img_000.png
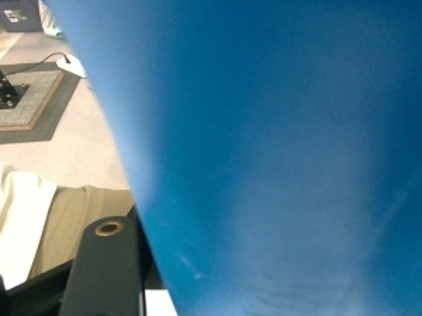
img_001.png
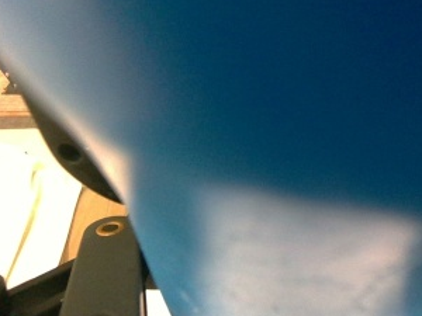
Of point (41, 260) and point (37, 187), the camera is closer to point (41, 260).
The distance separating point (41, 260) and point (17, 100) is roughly 1386mm.
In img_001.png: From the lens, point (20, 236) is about 314mm away.
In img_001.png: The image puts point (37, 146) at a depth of 1239mm.
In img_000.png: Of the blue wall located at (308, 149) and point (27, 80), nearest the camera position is the blue wall located at (308, 149).
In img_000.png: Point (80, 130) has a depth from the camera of 1312mm.
